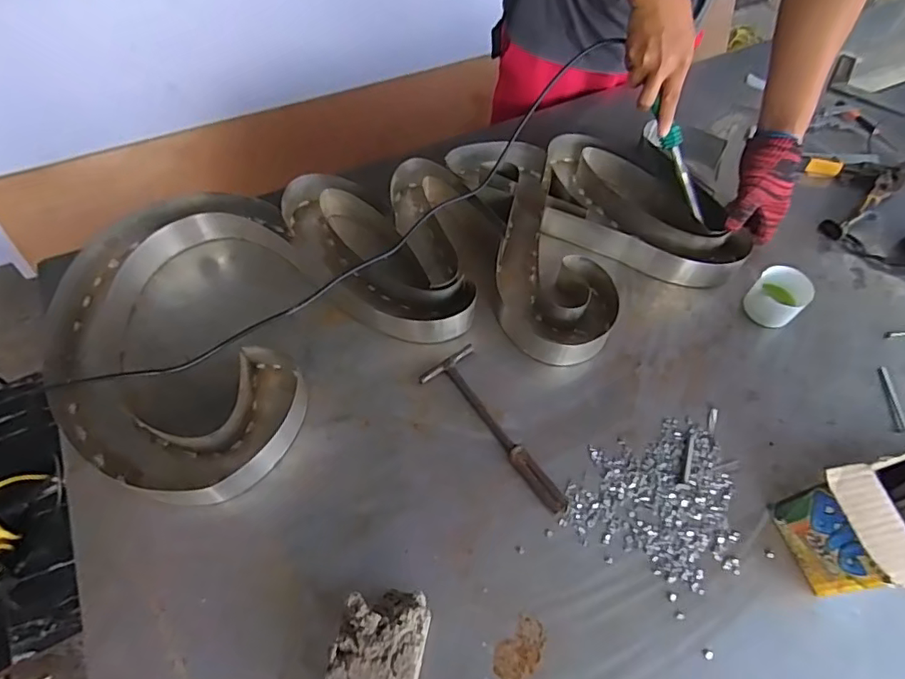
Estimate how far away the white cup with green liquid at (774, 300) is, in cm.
73.2
